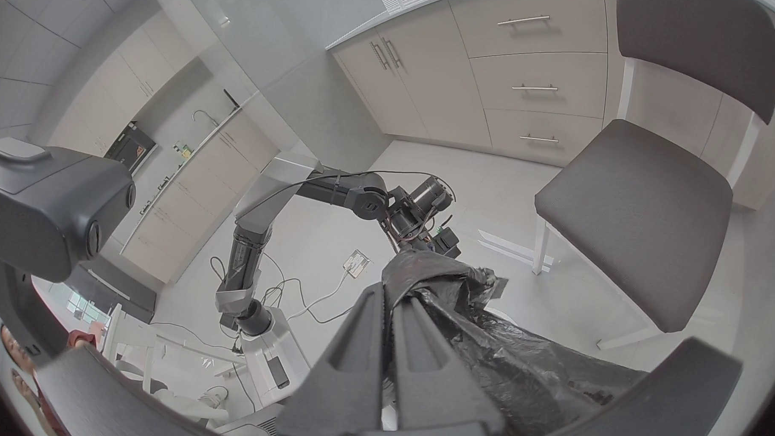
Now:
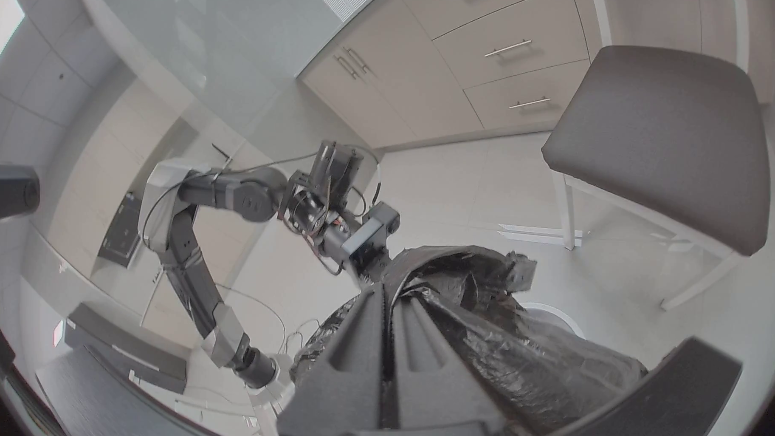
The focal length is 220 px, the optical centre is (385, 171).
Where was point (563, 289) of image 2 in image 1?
[521, 304]
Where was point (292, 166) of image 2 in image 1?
[306, 135]
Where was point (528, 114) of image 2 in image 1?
[534, 146]
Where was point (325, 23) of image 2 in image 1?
[366, 1]
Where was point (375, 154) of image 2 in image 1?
[384, 138]
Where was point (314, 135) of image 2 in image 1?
[333, 109]
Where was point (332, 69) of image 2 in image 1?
[365, 53]
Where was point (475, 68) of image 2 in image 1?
[500, 94]
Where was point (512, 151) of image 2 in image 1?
[511, 173]
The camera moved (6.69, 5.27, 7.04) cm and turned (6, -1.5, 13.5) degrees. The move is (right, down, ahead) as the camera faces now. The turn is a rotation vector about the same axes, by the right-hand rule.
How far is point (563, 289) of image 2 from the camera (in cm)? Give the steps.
Match in image 1: (521, 304)
Lens distortion: too large to triangulate
Depth by eye: about 46.0 cm
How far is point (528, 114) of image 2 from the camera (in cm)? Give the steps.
Match in image 1: (534, 146)
Lens distortion: too large to triangulate
Depth by eye: about 73.2 cm
